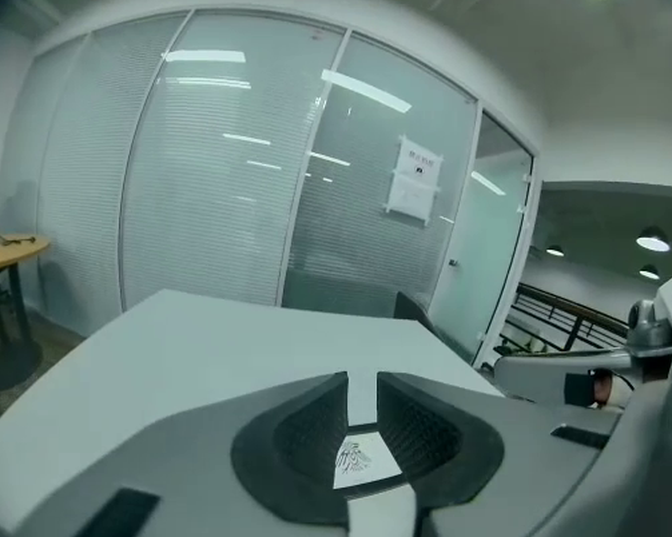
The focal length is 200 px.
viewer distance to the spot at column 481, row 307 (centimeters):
181.3
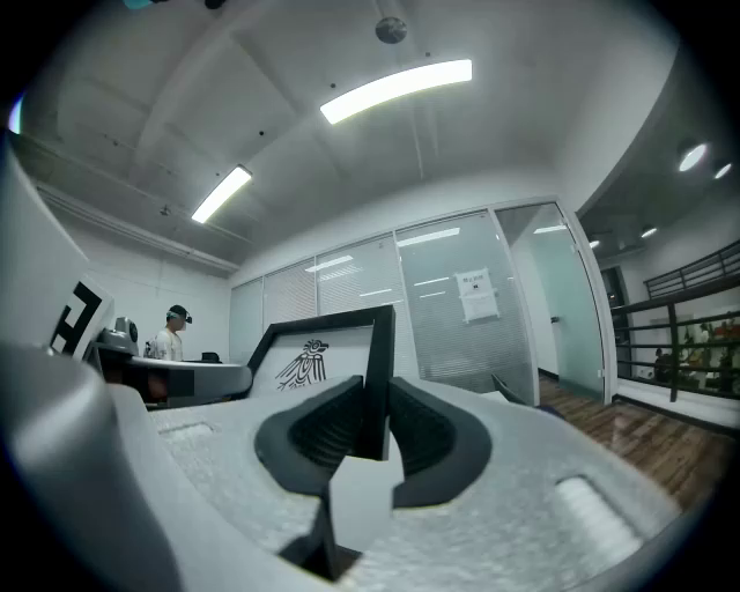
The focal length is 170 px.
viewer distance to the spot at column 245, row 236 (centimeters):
320.9
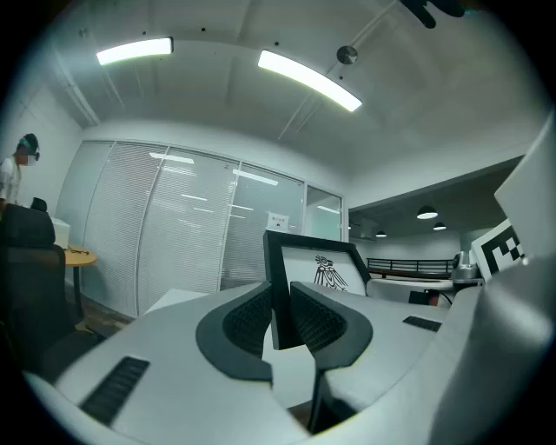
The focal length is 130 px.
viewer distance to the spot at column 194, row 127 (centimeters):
161.8
